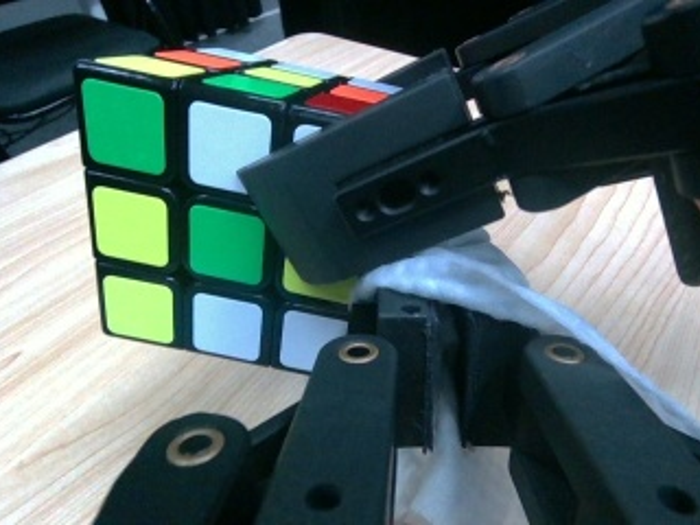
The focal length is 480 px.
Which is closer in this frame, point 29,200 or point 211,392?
point 211,392

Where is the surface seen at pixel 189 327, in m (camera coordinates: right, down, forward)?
(-0.028, 0.012, 0.087)

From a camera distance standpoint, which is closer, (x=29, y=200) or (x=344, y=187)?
(x=344, y=187)

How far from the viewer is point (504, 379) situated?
0.093 metres

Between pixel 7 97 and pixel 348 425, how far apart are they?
3.491 ft

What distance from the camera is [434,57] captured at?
0.104 metres

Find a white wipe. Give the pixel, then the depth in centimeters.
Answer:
[473,272], 9.5 centimeters

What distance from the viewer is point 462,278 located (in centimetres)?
9.4

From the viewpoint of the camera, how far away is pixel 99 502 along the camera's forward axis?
18.4cm

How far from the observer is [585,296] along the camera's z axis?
9.00 inches

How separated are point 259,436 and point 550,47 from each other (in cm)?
6.8

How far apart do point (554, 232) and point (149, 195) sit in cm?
23.9

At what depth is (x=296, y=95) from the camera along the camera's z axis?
73 millimetres

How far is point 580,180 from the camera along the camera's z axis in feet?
0.177

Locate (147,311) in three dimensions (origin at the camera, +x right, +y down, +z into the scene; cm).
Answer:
(-3.6, 0.9, 8.7)

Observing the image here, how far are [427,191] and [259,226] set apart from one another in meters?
0.030

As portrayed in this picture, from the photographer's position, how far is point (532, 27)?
0.095m

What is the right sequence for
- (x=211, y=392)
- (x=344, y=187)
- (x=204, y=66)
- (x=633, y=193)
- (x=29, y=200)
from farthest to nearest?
1. (x=29, y=200)
2. (x=633, y=193)
3. (x=211, y=392)
4. (x=204, y=66)
5. (x=344, y=187)
